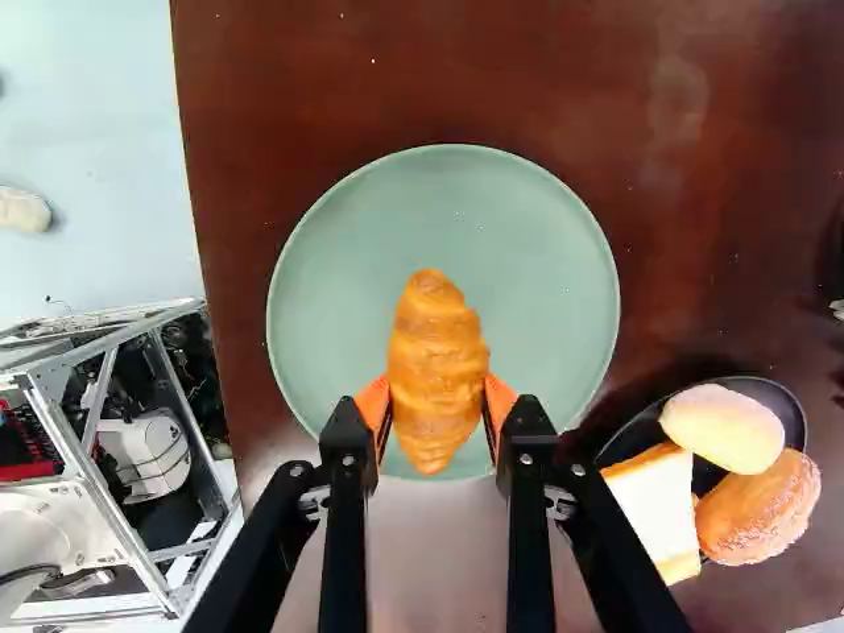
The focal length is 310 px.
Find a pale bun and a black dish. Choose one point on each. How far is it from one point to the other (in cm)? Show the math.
Pale bun: pixel (725, 426), depth ≈ 23.8 cm
Black dish: pixel (786, 398), depth ≈ 29.1 cm
Offset across the image ≈ 11.3 cm
Depth offset = 29.1 - 23.8 = 5.3 cm
Total distance = √(offset across the image² + depth offset²) = √(11.3² + 5.3²) = 12.5 cm
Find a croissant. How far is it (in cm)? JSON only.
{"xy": [438, 363], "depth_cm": 15.6}
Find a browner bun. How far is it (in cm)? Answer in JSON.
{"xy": [761, 508], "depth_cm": 27.0}
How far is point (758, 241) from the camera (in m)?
0.250
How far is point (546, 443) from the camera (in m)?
0.127
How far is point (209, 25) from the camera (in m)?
0.166
